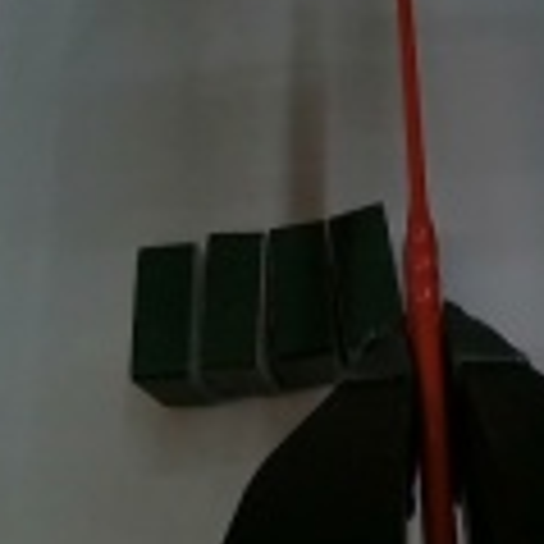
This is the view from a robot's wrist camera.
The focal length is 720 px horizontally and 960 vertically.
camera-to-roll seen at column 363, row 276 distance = 9.5 in
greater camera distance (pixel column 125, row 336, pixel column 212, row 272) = Pixel column 125, row 336
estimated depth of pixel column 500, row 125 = 11.3 in
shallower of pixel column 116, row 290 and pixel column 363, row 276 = Pixel column 363, row 276
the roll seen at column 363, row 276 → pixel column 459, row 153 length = 3.0 in
